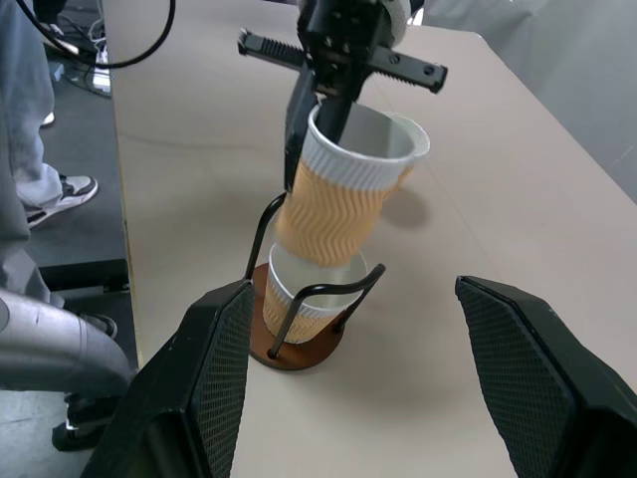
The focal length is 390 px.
Which sits in front relative to the camera, the spot at pixel x=598, y=371 or the holder @ x=298, y=345?
The spot at pixel x=598, y=371.
Let me know whether the spot at pixel x=49, y=232 is farther from the camera than 600 millimetres.
Yep.
In terms of depth, which comes first from the camera: the spot at pixel x=299, y=85 or the spot at pixel x=173, y=212?
The spot at pixel x=299, y=85.
